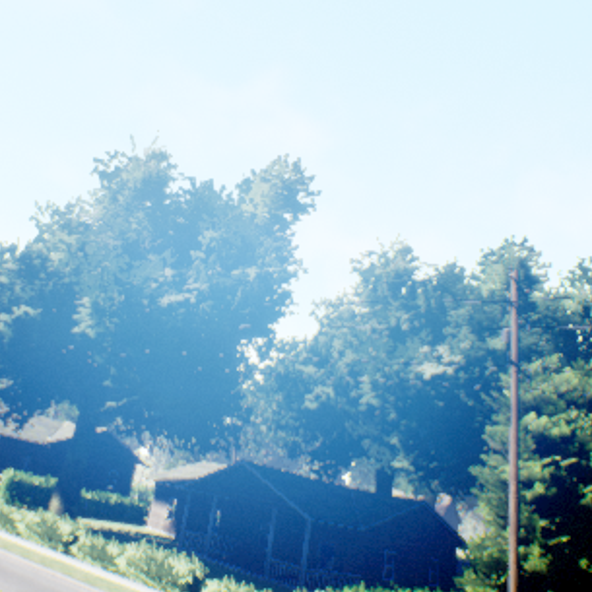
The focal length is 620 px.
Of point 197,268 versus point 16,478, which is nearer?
point 197,268

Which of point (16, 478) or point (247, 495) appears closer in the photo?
point (247, 495)

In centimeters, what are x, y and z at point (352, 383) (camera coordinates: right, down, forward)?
(414, 692, 5338)

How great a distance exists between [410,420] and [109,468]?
85.8 ft

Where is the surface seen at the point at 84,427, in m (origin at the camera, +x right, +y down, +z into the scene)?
(-12.88, 7.89, 37.11)

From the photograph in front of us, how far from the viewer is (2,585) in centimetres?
1953

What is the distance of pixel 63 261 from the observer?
1396 inches

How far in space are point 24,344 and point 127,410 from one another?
6574 mm

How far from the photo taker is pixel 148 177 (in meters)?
35.3

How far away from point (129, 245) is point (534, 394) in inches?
890

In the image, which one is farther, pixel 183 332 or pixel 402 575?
pixel 402 575

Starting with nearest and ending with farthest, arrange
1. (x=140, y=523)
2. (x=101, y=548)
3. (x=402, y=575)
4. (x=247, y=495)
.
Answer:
(x=101, y=548) < (x=247, y=495) < (x=402, y=575) < (x=140, y=523)

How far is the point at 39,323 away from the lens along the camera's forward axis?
32.2m

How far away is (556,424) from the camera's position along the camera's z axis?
34744 mm

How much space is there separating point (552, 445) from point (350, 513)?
42.9ft

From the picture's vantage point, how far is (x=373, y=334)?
187ft

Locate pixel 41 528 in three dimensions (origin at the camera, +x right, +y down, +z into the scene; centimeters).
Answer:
(-1182, 1063, 2865)

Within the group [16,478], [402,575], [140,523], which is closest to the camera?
[402,575]

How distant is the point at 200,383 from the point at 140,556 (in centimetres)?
824

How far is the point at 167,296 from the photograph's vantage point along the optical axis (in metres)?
30.6

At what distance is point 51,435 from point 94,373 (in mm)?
21286

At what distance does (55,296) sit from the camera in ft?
111

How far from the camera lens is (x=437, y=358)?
48.7m
